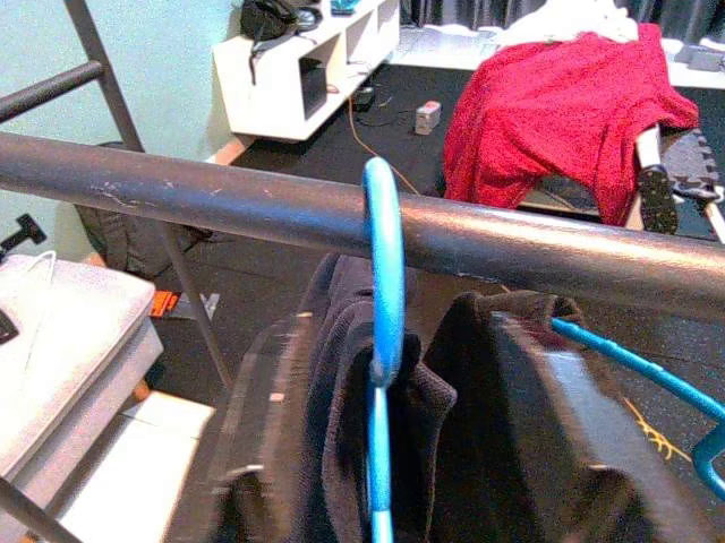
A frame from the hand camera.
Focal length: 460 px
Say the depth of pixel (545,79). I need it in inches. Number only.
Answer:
50
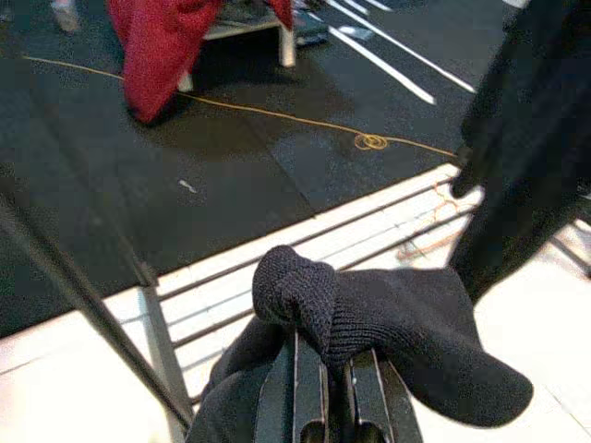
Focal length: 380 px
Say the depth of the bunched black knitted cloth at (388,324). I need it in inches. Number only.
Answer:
3
